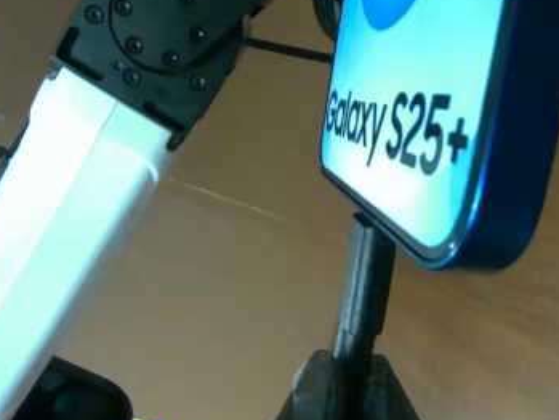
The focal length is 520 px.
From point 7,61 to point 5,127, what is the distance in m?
0.106

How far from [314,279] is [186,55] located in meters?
0.786

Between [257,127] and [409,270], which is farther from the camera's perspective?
[257,127]

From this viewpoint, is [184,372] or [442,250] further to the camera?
[184,372]

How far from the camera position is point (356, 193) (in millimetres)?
83

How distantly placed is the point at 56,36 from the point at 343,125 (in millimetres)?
924

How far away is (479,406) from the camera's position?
0.457m

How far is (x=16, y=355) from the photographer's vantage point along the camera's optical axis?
0.870 ft

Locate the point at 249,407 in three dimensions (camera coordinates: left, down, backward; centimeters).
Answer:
(5.1, 35.3, -96.4)

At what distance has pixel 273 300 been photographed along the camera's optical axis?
3.155 ft

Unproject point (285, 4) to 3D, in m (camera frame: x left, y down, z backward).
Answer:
(-0.012, -0.371, -0.929)

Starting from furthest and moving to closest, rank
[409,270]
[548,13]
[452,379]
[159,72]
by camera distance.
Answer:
[409,270]
[452,379]
[159,72]
[548,13]

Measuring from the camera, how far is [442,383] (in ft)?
1.746

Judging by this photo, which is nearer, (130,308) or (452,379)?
(452,379)

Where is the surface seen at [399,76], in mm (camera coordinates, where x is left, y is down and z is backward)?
(-16, -18, -68)

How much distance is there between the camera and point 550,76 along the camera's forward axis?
0.043 meters

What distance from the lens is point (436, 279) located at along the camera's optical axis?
62.5 centimetres

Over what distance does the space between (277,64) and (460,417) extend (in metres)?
0.668

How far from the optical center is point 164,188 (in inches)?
37.08

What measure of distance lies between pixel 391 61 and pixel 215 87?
0.156 metres

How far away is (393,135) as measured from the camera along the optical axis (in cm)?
6.8

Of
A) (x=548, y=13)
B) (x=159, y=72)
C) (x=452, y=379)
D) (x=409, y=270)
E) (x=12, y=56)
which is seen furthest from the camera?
(x=12, y=56)

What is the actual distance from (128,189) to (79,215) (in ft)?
0.080
